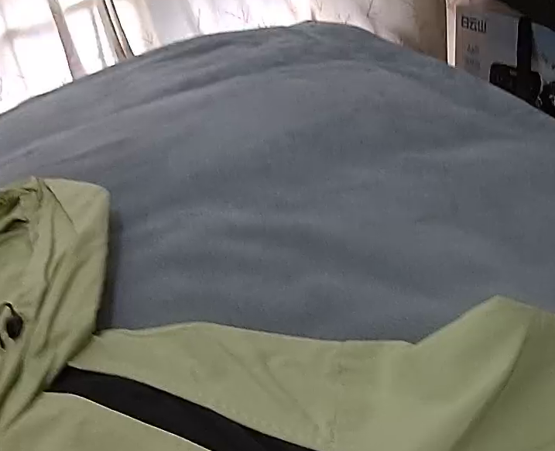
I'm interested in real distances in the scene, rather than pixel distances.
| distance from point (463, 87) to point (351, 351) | 49.2 centimetres. |
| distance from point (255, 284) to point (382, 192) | 15.1 centimetres. |
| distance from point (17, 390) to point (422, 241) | 31.7 centimetres. |
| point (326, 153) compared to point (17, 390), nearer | Point (17, 390). |
